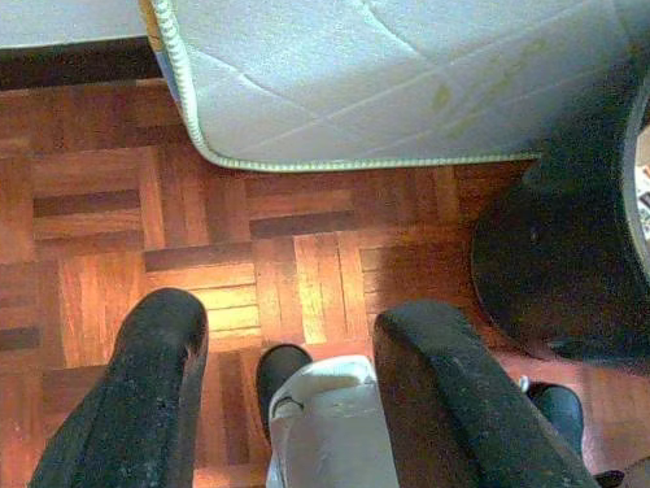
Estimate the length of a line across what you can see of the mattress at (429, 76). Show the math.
Physical span ≈ 35.1 cm
Opposite edges: (166, 76), (610, 76)
Apparent span = 610 − 166 = 444 px
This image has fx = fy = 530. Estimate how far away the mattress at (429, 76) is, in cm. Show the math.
Depth = focal length × physical span / apparent span = 530 × 35.1 / 444 = 41.9 cm
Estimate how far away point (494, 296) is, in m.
0.554
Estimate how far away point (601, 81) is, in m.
0.428
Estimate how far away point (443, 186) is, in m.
0.623
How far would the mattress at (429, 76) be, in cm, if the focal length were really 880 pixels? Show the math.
Depth = focal length × physical span / apparent span = 880 × 35.1 / 444 = 69.6 cm
